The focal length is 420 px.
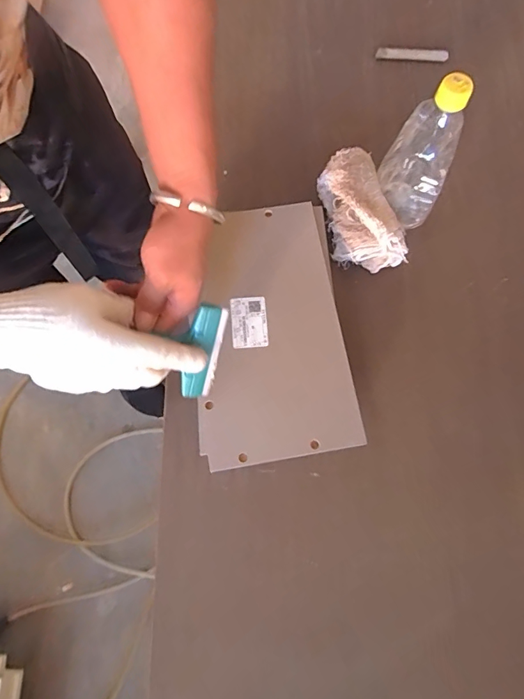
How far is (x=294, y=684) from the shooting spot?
1.439 ft

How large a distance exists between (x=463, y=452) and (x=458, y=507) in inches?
2.53

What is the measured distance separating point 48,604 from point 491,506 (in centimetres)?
102.7

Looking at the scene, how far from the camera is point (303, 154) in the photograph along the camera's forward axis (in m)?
0.58

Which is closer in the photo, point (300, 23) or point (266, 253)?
point (266, 253)

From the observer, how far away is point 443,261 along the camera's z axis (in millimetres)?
573

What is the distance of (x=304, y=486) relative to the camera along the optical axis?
1.606ft

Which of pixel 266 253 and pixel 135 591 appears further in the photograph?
pixel 135 591

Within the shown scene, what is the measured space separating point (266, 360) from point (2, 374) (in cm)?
96.6

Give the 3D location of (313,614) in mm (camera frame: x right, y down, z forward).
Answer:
(56, 287, 457)

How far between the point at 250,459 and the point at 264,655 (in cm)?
21.0

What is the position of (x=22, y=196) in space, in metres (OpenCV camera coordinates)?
(-0.283, -0.180, 0.497)

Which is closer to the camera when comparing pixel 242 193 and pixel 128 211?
pixel 242 193

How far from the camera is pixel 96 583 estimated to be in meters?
1.02

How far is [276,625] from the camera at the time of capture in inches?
17.98

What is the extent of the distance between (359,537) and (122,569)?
2.570 ft

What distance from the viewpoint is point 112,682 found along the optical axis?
974 millimetres

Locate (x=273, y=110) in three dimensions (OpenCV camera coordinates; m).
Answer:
(0.017, -0.344, 0.607)

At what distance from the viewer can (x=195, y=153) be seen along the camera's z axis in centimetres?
35.1

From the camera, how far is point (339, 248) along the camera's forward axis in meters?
0.54

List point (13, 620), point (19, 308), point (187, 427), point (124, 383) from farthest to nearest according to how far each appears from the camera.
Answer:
point (13, 620) → point (187, 427) → point (124, 383) → point (19, 308)

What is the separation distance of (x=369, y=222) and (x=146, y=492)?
91.1 centimetres

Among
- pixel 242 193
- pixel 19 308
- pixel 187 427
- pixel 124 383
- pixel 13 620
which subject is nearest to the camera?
pixel 19 308
